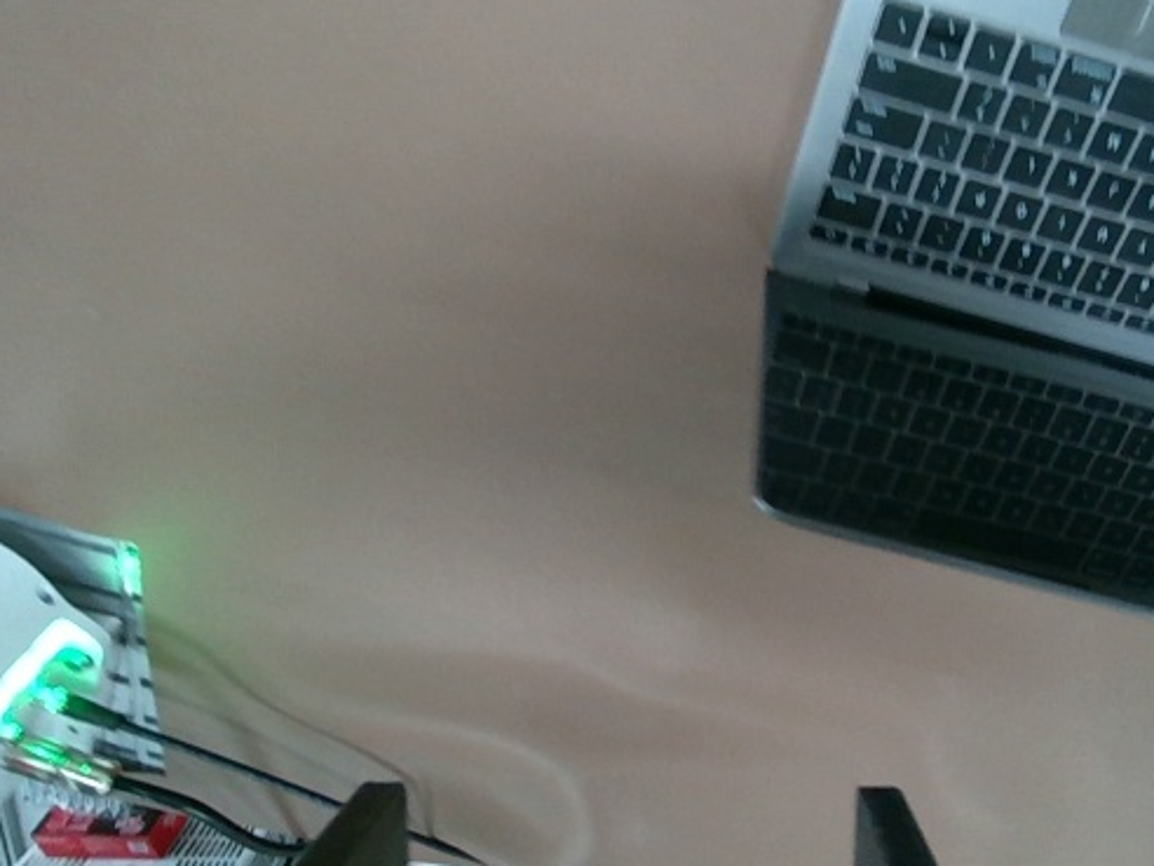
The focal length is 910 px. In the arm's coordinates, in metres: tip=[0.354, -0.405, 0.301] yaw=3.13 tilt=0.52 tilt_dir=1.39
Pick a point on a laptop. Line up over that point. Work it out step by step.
Laptop: pixel (1101, 273)
Going straight down, the gripper lands at: (726, 234)
Offset right in the picture ~ 0.168 m
Offset up in the picture ~ -0.014 m
Picture right, in the arm's axes = (cos(yaw), sin(yaw)) = (cos(3.13), sin(3.13)) = (-1.000, 0.012)
Picture up, in the arm's axes = (-sin(yaw), cos(yaw)) = (-0.012, -1.000)
Move = offset right * picture right + offset up * picture up = 0.168 * (-1.000, 0.012) + (-0.014) * (-0.012, -1.000) = (-0.168, 0.016) m
Target = tip + move = (0.354, -0.405) + (-0.168, 0.016) = (0.186, -0.389) m
Length of the move = sqrt((-0.168)**2 + 0.016**2) = 0.169 m
Lined up before the move (within 0.02 m)? 0.169 >= 0.02, so no
